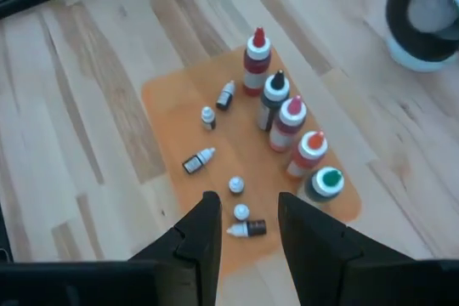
1. Quick sanity check: is the green-topped bottle near column 326, row 182 closer than 50 cm to the end effector tips?
yes
2. How far is it, along the gripper's heading, from the fingertips to the orange-topped bottle near column 312, row 151 (cm)? Tell me briefly.
17.1 cm from the fingertips.
3. Compute the x-y correction (gripper frame, no approach) needed to point the gripper at the black-topped bottle near column 275, row 94. (in cm) Tell me briefly.
Slide 4.7 cm to the right and 1.0 cm up.
4. Is the gripper's aim off the orange-topped bottle near column 312, row 151 by no more than 4 cm?
no
5. From the wrist camera view, how far is the pink-topped bottle near column 291, row 120 from the fingertips (cm)? Tell me briefly.
About 20.7 cm straight-line.
6. Tell me how far the end effector's fingertips are from the red-topped bottle near column 257, row 54. (in cm) Tell me briefly.
26.4 cm away.
7. Determine if the end effector, advanced 9.1 cm along its pointing direction, would still be short of the black-topped bottle near column 275, row 94.
yes
